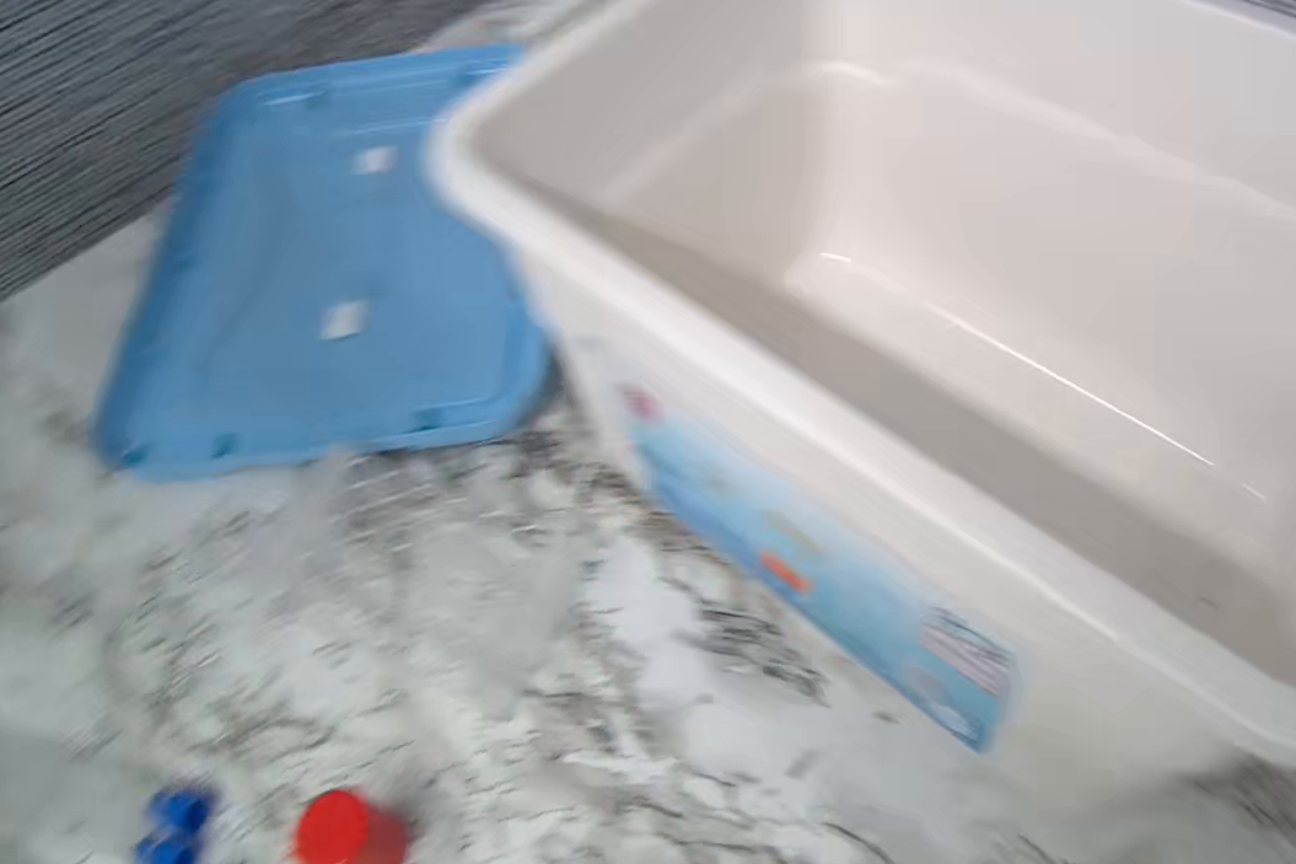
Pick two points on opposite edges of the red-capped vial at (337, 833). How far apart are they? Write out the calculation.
True span ≈ 4.2 cm
Endpoints: (300, 820), (407, 859)
Span in the image = √((407 - 300)² + (859 - 820)²) = 114 px
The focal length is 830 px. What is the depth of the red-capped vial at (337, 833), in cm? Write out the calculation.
Distance from the camera = focal length · true span / span in the image = 830 · 4.2 / 114 = 30.6 cm
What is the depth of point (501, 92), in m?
0.292
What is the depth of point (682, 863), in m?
0.324
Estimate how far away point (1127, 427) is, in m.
0.401
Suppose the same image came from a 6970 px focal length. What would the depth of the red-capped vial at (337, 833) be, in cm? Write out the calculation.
Distance from the camera = focal length · true span / span in the image = 6970 · 4.2 / 114 = 256.8 cm
